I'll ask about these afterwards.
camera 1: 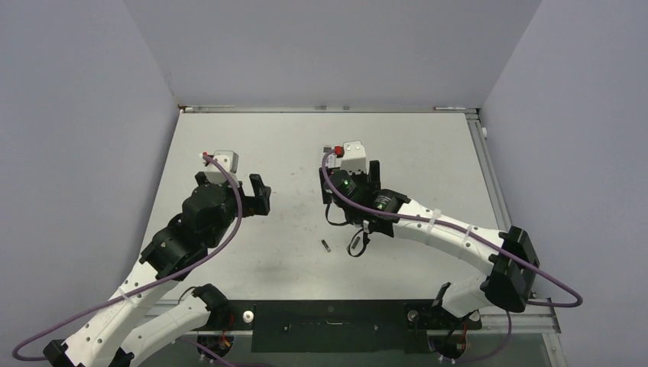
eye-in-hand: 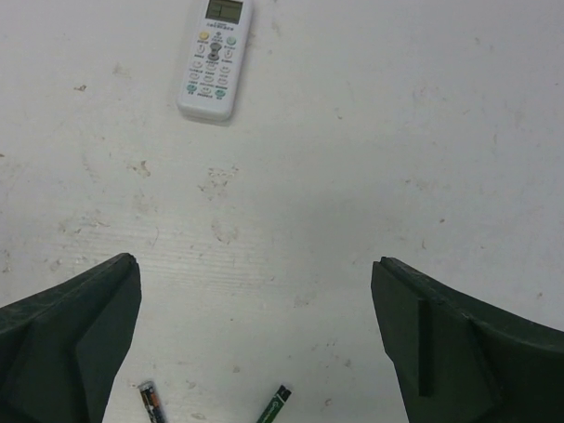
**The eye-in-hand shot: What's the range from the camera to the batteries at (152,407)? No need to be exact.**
0.30 metres

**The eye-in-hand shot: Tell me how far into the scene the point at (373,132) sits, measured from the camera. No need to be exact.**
0.38 metres

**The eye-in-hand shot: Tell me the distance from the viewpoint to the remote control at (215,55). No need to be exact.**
0.36 metres

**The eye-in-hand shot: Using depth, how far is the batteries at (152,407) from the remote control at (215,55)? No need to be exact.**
0.30 metres

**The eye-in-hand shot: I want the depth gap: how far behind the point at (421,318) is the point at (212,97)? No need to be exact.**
0.24 metres

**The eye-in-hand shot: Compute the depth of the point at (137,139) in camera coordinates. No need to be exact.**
0.35 metres

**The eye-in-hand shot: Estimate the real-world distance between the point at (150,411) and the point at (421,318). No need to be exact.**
0.27 metres

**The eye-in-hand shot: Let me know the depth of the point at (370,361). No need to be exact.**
0.33 metres

